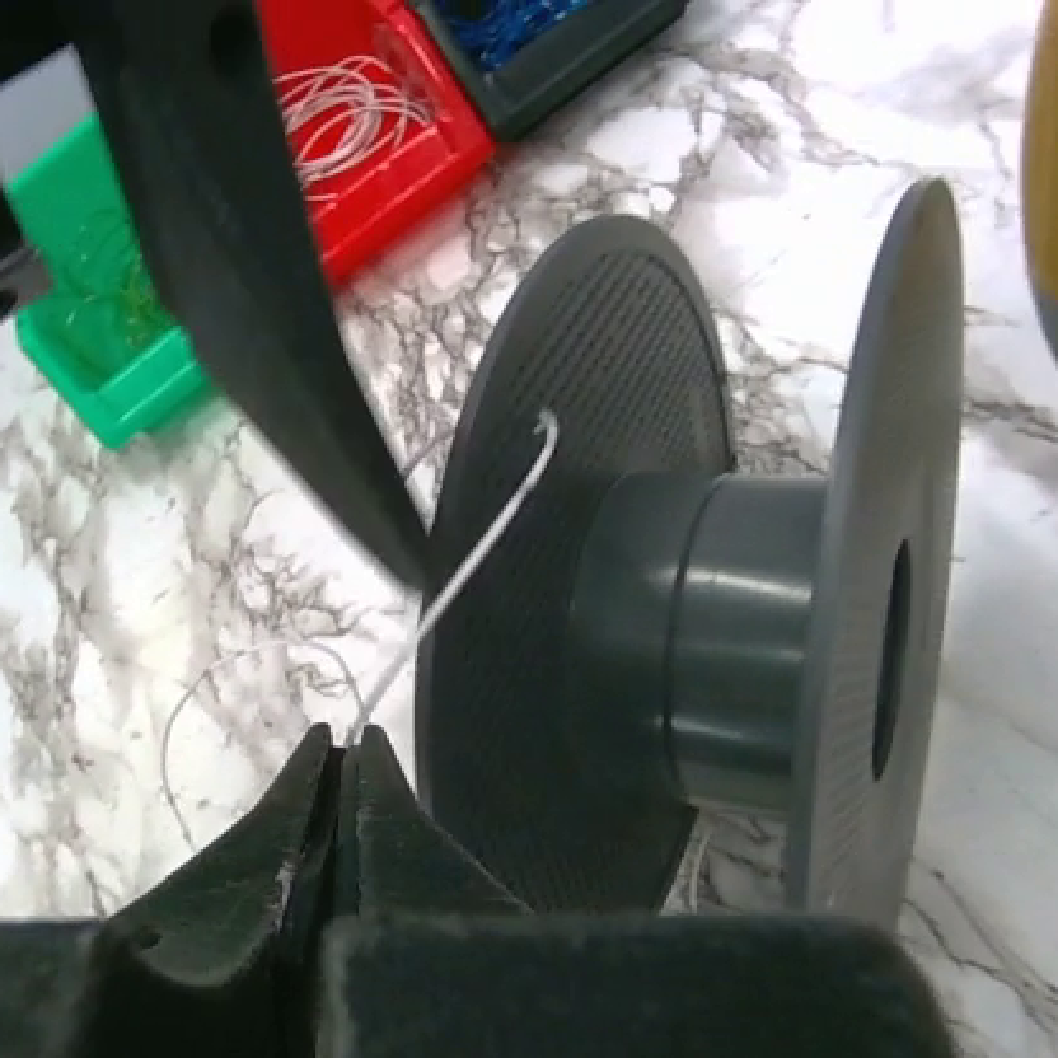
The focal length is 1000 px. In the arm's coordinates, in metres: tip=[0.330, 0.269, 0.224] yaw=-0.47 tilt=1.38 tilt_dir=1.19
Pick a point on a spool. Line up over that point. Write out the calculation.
Spool: at (693, 634)
Going straight down, the gripper lands at: (518, 855)
Gap right in the picture ≈ 0.042 m
Gap up in the picture ≈ 0.041 m
Picture right, in the arm's axes = (cos(yaw), sin(yaw)) = (cos(-0.47), sin(-0.47)) = (0.892, -0.453)
Picture up, in the arm's axes = (-sin(yaw), cos(yaw)) = (0.453, 0.892)
Move = gap right × picture right + gap up × picture up = 0.042 × (0.892, -0.453) + 0.041 × (0.453, 0.892) = (0.056, 0.018) m
Target = tip + move = (0.330, 0.269) + (0.056, 0.018) = (0.386, 0.287) m
Distance to move = √(0.056² + 0.018²) = 0.059 m
Already lined up (within 0.02 m)? 0.059 ≥ 0.02, so no
